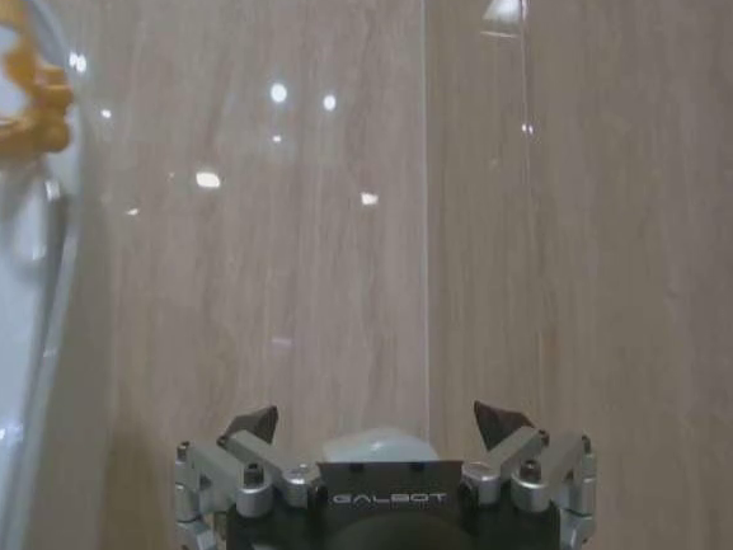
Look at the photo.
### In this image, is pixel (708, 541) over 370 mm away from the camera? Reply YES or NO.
NO

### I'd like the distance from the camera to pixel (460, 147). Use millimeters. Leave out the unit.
562

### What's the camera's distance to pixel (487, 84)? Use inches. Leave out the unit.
19.8

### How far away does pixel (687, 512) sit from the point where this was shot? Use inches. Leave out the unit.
8.5

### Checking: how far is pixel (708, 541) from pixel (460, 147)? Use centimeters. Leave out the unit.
42.8

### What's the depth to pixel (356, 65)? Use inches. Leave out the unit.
25.3

